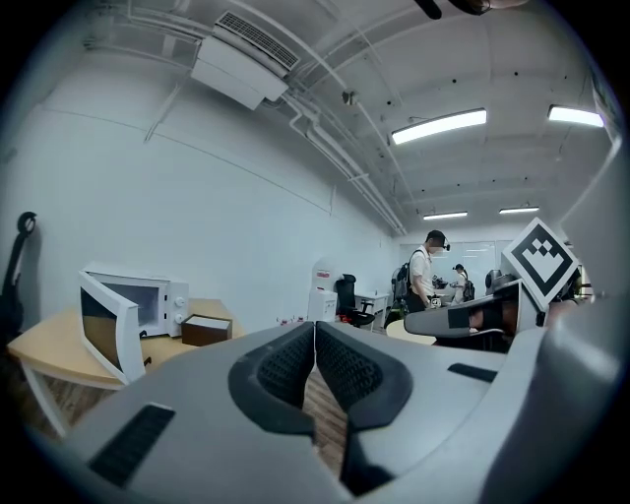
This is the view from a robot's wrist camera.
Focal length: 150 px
Distance, the point at x=271, y=242 to the point at x=294, y=290? (in m) approx. 0.8 m
What is the depth value of the point at x=363, y=242? (in m) approx. 3.8 m
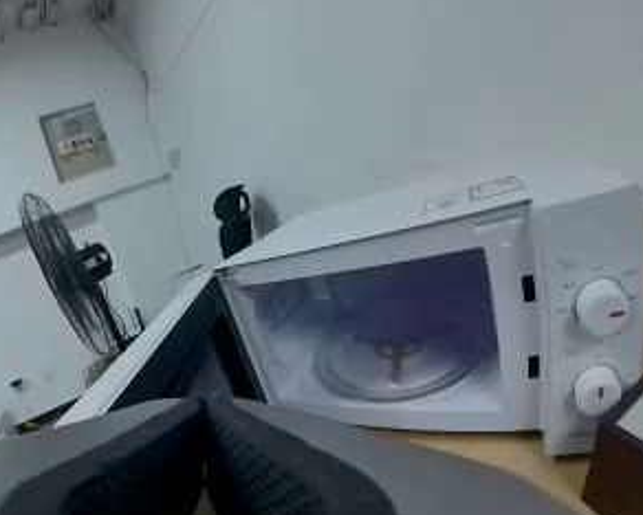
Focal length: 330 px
Distance, the point at x=34, y=408 to the point at x=38, y=49? (in m) approx. 3.0 m
What is the depth value of the point at x=282, y=42? (in m) approx. 1.4 m
